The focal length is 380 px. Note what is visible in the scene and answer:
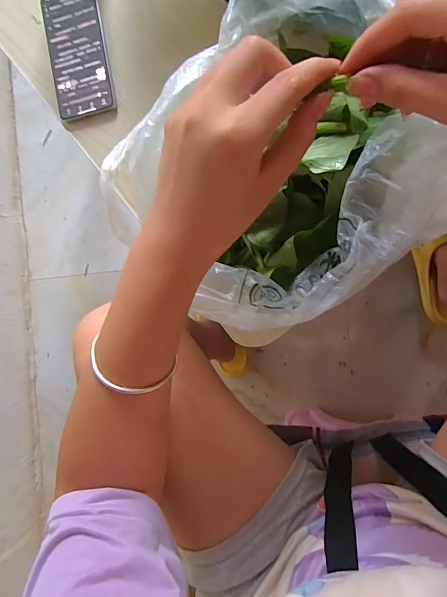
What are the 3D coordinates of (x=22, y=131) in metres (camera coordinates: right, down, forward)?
(-0.524, -0.436, 0.979)

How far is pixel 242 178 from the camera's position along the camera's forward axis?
19.9 centimetres

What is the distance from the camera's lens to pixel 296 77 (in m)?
0.19

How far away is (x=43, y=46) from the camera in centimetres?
48.0

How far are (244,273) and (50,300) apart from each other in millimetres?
784

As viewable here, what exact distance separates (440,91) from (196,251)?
0.15 metres

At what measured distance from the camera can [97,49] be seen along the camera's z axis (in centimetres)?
45.3

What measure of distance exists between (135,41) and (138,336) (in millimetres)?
392

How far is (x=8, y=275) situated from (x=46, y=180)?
25.7 centimetres

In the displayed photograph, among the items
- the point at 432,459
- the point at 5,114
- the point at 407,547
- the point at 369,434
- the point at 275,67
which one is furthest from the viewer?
the point at 5,114

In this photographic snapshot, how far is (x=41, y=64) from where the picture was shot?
48.4 cm

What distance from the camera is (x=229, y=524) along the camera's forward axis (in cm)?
41.1

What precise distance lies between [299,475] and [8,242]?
0.82 meters

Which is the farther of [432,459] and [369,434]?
[369,434]

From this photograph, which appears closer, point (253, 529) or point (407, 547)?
point (407, 547)

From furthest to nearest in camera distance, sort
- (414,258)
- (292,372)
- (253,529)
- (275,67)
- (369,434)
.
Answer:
(292,372), (414,258), (369,434), (253,529), (275,67)

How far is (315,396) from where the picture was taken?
0.83 metres

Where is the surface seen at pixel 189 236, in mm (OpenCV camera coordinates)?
(-19, -36, 217)

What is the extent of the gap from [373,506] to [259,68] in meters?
0.42

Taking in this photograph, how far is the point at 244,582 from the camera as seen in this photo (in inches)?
16.06

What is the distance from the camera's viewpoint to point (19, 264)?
92.5cm

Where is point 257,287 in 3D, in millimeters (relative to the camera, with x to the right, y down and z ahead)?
(29, -10, 315)

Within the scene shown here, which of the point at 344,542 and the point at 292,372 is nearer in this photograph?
the point at 344,542
